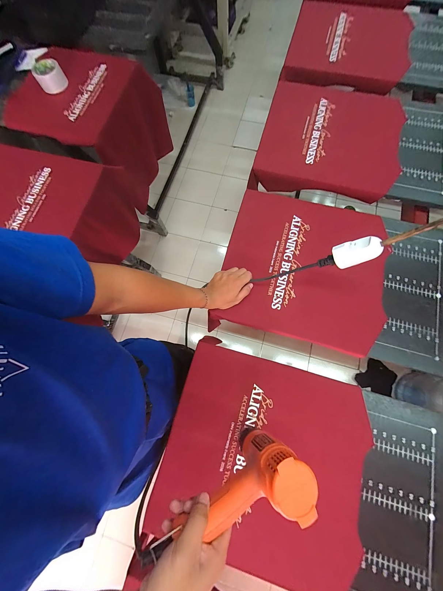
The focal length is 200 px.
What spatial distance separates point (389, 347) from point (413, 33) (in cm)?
121.8

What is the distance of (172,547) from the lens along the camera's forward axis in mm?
226

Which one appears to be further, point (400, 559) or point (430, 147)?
point (430, 147)

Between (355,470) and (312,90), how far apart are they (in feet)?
3.766

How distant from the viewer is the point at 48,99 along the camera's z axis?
848 millimetres

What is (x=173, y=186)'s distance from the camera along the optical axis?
1788 millimetres

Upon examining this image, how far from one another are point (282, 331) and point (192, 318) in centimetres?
92.8

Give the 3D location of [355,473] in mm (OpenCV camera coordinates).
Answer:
(291, 386, 444)

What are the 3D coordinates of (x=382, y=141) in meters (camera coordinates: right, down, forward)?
(0.523, -0.499, 0.663)

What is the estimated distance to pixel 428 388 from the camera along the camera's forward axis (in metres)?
1.133

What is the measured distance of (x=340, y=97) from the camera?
73.8 cm

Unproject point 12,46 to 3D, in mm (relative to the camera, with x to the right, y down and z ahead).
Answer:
(-830, -988, 812)

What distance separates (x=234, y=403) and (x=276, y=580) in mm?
333

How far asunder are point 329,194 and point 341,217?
0.112m

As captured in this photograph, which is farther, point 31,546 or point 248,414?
point 248,414

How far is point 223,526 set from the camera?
0.252 metres

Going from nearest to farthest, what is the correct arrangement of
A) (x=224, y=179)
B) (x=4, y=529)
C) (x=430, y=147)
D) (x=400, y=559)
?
(x=4, y=529), (x=400, y=559), (x=430, y=147), (x=224, y=179)

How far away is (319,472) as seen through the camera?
1.532 feet

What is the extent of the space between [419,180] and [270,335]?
100.6 cm

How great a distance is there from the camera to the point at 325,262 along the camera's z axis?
387 mm

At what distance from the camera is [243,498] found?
0.269 metres

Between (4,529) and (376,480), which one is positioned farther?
(376,480)

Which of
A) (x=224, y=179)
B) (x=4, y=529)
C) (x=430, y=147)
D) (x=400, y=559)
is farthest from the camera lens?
(x=224, y=179)
